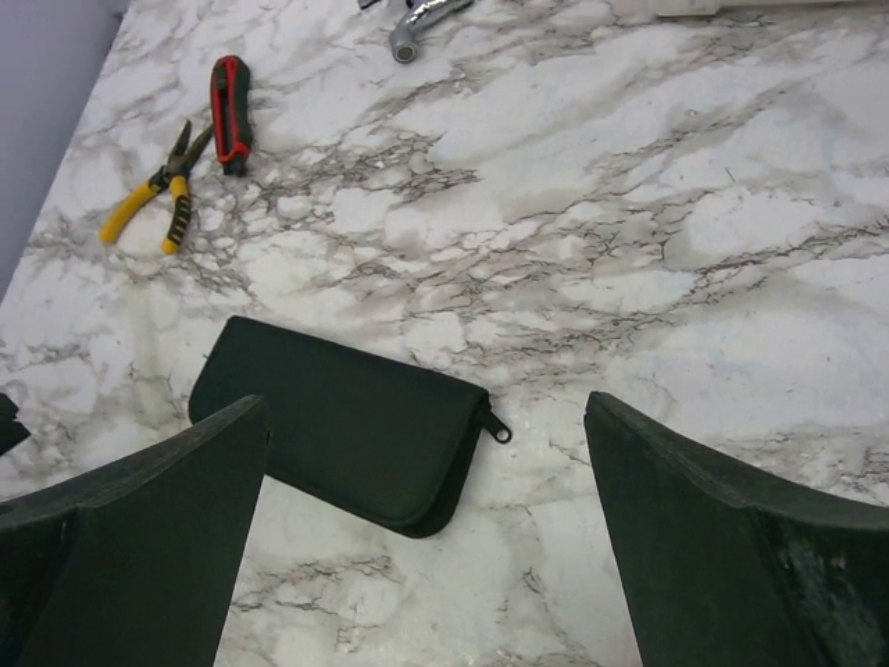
Is the silver tap less than 51 cm from where the fingers end? (yes/no)
yes
